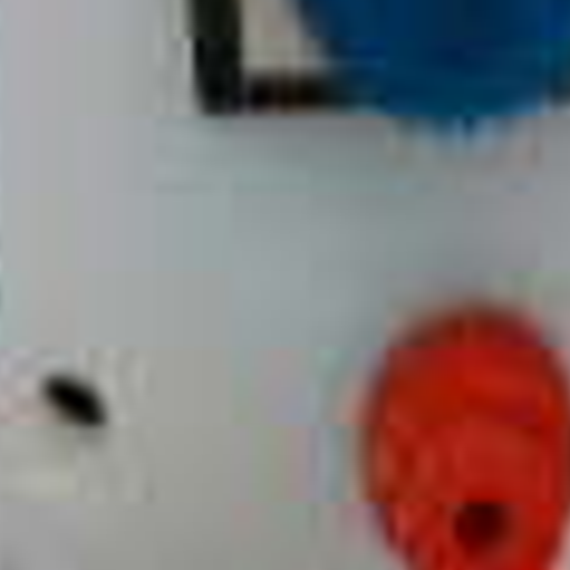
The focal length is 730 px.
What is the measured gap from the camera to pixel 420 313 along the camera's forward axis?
0.326 metres

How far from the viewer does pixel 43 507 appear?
0.371m

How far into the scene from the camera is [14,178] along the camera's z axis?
1.067ft

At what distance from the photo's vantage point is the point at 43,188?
32.6cm

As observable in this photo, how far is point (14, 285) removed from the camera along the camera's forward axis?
340 millimetres

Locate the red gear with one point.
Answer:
(468, 439)

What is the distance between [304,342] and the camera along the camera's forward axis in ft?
1.088

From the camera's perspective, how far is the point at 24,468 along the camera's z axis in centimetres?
36.9

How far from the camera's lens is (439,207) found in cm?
31.3
